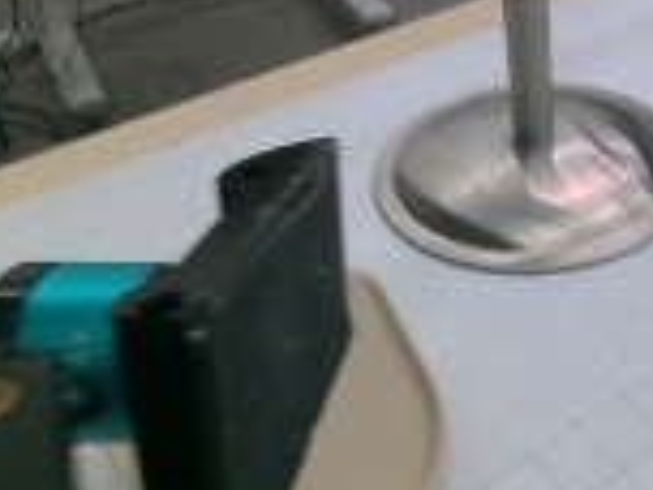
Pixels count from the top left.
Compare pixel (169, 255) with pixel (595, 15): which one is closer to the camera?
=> pixel (169, 255)
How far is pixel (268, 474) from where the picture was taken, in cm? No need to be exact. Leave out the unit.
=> 8
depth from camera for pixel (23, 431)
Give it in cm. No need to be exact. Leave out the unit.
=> 7
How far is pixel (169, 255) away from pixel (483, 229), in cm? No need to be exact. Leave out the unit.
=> 13
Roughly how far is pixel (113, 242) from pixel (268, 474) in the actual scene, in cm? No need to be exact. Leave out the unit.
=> 37
